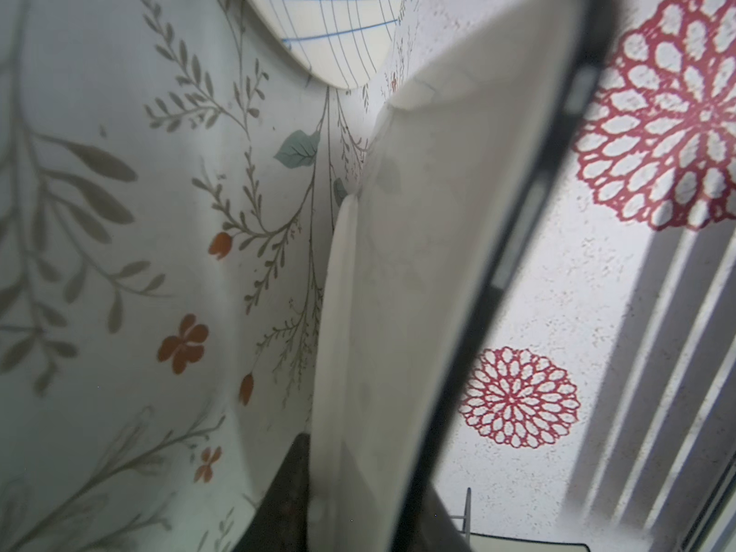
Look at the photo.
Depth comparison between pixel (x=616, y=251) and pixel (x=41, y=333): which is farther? pixel (x=616, y=251)
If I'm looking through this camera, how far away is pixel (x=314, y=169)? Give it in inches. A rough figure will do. 6 in
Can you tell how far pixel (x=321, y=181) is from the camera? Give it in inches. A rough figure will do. 6 in
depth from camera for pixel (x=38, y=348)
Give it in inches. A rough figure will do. 2 in
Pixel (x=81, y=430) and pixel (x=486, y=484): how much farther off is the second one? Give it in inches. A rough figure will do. 19 in
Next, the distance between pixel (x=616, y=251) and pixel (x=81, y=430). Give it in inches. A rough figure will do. 19 in
